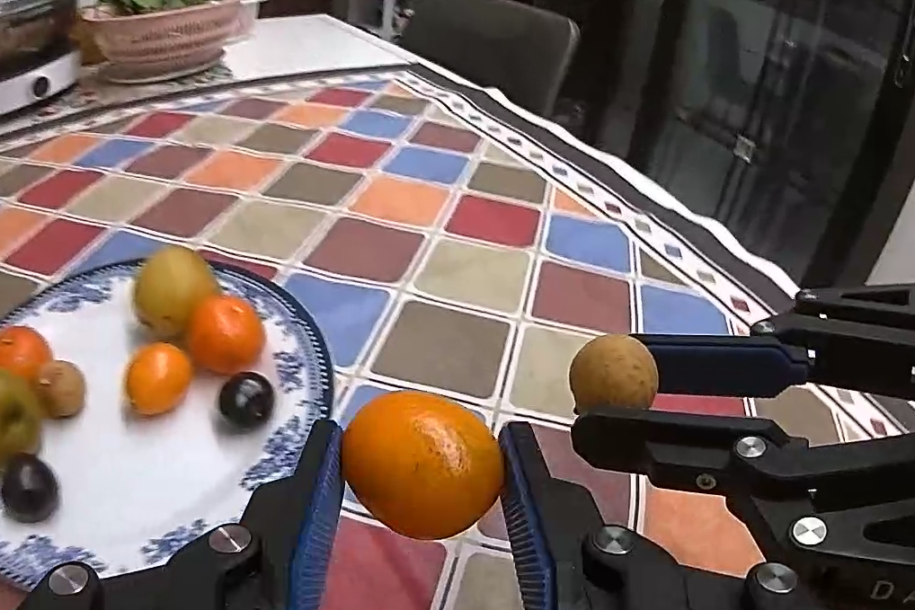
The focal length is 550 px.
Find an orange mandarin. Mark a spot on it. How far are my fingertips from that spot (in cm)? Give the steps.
Where the fingertips would meet: at (419, 441), depth ~ 13.1 cm
Orange mandarin: at (423, 464), depth ~ 10.6 cm
Forward = object depth - fingertip depth = 10.6 - 13.1 = -2.5 cm
Right of the fingertips ~ 0.1 cm
Down from the fingertips ~ -0.2 cm
Distance = sqrt(forward**2 + right**2 + down**2) = sqrt((-2.5)**2 + 0.1**2 + (-0.2)**2) = 2.5 cm
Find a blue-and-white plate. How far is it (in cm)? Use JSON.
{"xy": [140, 532], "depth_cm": 18.8}
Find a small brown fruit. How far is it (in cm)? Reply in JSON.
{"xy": [61, 388], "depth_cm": 22.0}
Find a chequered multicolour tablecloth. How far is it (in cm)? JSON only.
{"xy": [428, 225], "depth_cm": 40.0}
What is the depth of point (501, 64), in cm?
73.5
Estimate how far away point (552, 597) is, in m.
0.072
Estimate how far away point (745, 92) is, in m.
1.123
